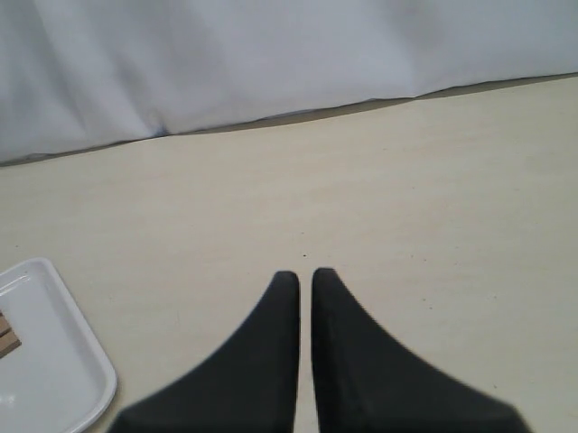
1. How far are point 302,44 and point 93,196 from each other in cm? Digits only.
35.6
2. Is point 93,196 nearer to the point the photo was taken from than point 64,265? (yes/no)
no
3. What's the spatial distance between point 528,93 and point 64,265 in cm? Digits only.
64.9
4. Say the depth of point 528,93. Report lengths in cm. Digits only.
64.5
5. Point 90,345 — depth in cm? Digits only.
37.1
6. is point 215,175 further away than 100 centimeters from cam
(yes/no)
no
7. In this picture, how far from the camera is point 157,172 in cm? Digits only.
64.5
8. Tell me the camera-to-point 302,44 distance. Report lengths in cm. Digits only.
61.9
